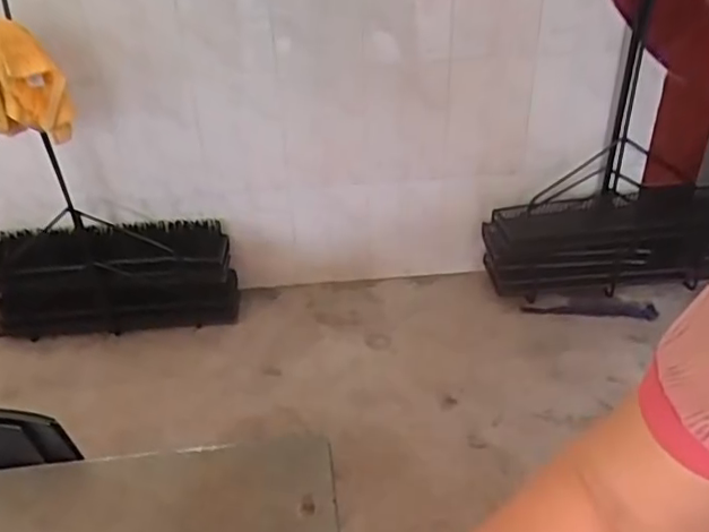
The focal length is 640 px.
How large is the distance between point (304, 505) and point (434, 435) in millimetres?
841

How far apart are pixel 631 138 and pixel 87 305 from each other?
1499 millimetres

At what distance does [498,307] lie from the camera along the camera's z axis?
170.5 centimetres

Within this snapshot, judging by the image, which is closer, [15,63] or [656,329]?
[15,63]

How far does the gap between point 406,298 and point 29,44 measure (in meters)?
1.055

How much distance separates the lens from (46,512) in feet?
1.876

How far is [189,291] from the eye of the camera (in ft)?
5.316

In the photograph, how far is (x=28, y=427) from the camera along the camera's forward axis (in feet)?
1.933

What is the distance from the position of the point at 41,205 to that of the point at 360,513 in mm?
1076

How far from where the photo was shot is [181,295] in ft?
5.342

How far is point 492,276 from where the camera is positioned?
172.6 centimetres

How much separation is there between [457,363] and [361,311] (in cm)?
31.6

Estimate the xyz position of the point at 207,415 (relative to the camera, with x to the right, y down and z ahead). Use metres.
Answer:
(-0.335, 0.341, 1.441)

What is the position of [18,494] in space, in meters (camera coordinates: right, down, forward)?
(-0.317, 0.215, 0.592)

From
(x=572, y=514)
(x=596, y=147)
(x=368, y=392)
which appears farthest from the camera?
(x=596, y=147)

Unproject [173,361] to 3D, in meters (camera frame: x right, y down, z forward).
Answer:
(-0.439, 0.232, 1.534)

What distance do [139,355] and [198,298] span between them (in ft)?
0.669

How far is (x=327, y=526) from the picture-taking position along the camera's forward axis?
562 millimetres

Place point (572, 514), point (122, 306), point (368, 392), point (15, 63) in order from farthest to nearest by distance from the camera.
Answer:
point (122, 306) > point (368, 392) > point (15, 63) > point (572, 514)

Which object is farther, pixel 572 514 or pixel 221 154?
pixel 221 154

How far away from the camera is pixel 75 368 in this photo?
1.537 meters

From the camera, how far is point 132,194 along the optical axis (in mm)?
1586

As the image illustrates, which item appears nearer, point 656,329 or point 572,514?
point 572,514
